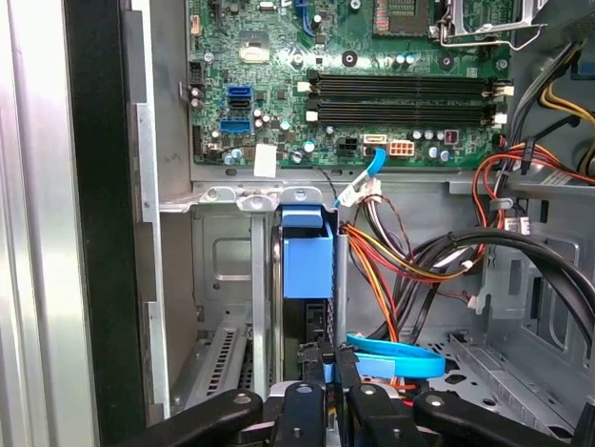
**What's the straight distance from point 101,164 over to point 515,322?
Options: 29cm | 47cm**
29cm

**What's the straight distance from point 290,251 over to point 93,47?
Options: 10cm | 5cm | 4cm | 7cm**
10cm

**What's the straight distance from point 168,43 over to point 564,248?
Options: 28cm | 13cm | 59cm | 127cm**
28cm

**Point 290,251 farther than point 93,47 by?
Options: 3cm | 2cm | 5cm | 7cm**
3cm

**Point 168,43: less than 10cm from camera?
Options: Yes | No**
No

